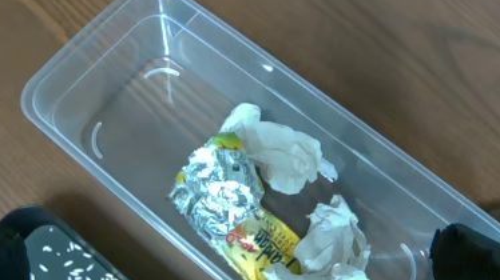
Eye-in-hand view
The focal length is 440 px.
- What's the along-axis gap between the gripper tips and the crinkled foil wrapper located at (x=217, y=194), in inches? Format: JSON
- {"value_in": 7.1}
